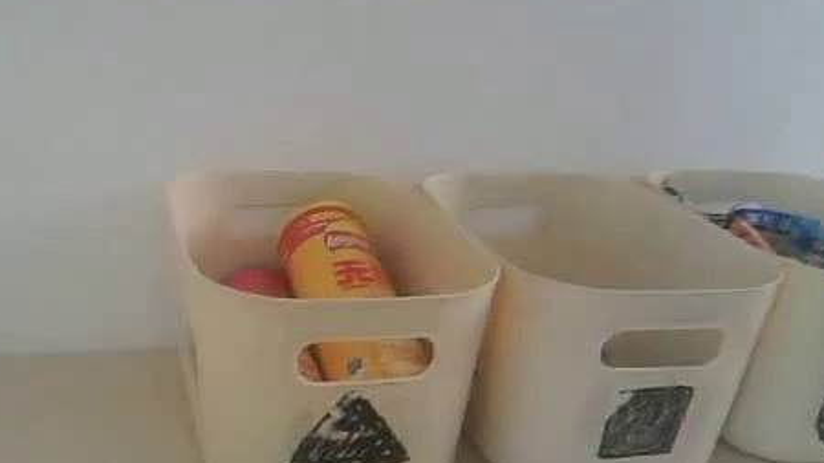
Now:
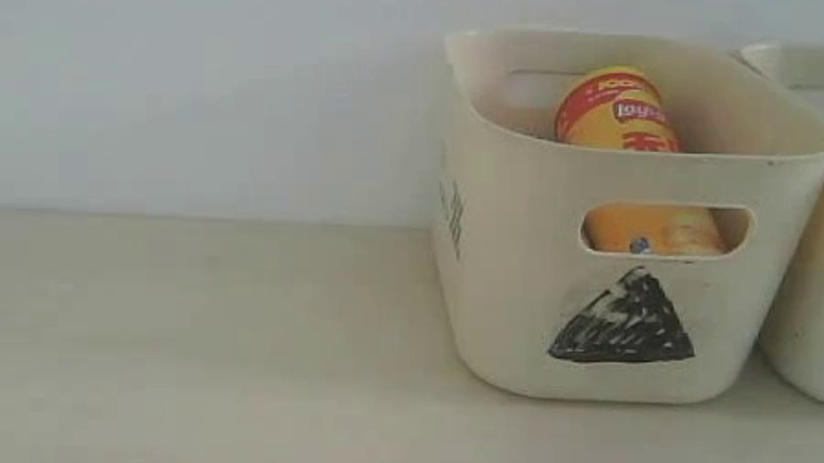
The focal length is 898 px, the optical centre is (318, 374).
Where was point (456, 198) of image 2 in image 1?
[190, 335]
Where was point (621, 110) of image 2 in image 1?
[331, 241]
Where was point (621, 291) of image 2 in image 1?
[340, 413]
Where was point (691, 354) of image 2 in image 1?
[406, 458]
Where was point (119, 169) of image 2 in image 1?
out of view
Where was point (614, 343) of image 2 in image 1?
[341, 457]
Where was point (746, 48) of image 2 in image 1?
[429, 179]
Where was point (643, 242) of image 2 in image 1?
[357, 362]
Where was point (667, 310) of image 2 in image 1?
[380, 424]
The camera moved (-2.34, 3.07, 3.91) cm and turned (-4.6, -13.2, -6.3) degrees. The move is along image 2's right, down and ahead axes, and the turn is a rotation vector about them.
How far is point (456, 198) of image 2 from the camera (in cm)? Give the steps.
In image 1: (190, 335)
Lens distortion: small
With the camera's turn undone = (190, 335) rotated by (4.6, 13.2, 6.3) degrees = (407, 260)
Disparity in y = 260 − 198 = 62 px
Pixels from centre = 260 − 374 = -114 px
Depth = (focal length × move down − pixels from centre × move ahead) ÷ disparity = (898 × 3.07 − (-114) × 3.91) ÷ 62 = (2756.86 − (-445.74)) ÷ 62 = 3202.6 ÷ 62 = 51.7 cm
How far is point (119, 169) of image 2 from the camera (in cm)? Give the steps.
In image 1: out of view, so can't triangulate
Depth by eye ≈ 66.4 cm
